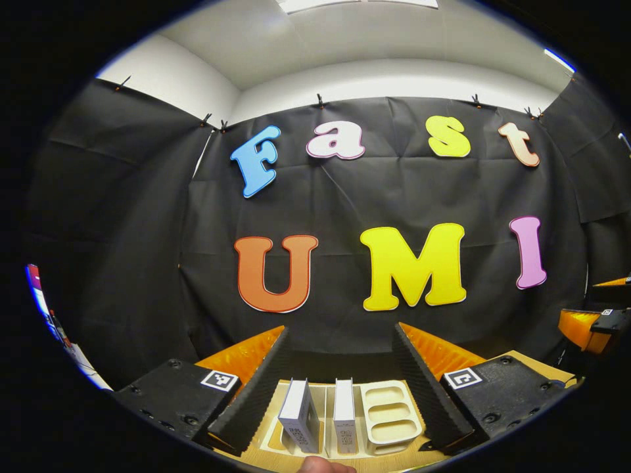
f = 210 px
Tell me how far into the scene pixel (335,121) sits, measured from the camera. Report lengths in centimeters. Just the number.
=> 73.7
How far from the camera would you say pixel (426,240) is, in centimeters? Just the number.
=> 51.7
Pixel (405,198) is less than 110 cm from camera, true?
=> yes
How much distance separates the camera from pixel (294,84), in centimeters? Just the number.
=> 107.6
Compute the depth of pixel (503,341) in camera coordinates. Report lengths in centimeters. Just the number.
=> 40.4
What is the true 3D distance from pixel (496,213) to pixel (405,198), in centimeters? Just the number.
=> 31.2
